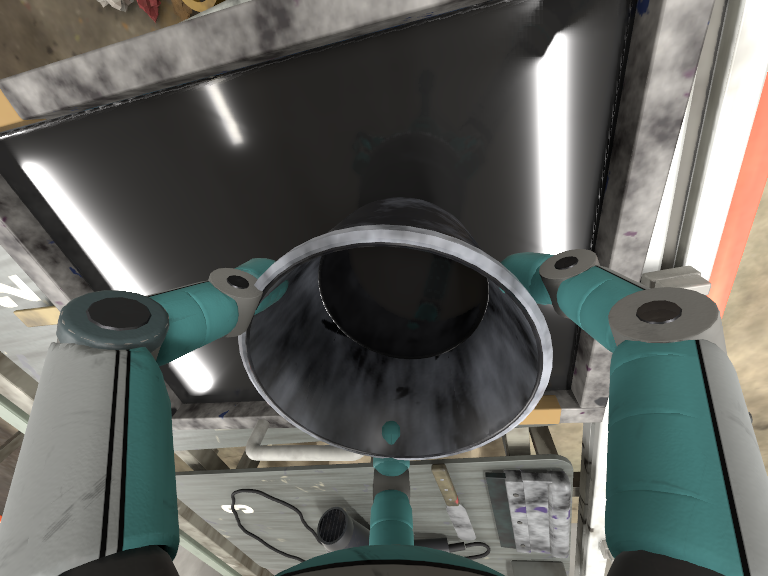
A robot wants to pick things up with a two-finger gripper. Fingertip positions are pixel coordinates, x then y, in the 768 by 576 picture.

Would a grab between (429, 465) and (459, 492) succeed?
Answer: No

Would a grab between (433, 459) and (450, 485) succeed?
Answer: No

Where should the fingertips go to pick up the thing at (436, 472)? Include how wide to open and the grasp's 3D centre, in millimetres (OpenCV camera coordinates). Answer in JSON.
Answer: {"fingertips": [[432, 483], [460, 482]], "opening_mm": 43, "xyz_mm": [97, 303, 482]}

